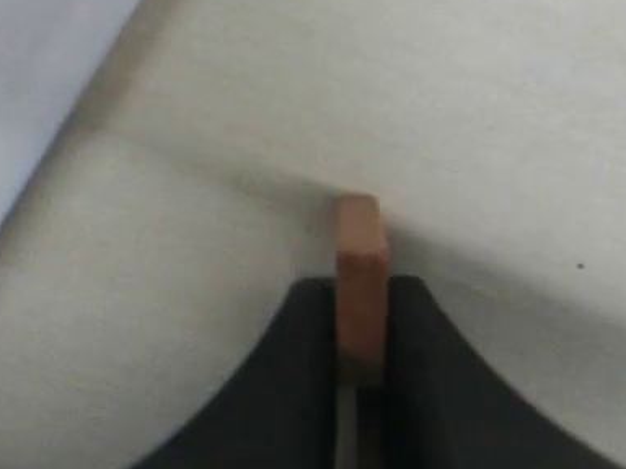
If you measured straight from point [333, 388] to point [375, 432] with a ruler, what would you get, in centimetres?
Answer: I get 1.1 centimetres.
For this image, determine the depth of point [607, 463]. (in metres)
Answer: Looks like 0.071 metres.
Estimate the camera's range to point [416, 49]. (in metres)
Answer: It's about 0.111 metres away.
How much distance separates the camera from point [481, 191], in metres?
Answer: Somewhere near 0.117 metres.
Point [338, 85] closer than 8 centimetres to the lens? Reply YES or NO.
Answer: NO
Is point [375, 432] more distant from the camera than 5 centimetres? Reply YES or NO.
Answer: YES
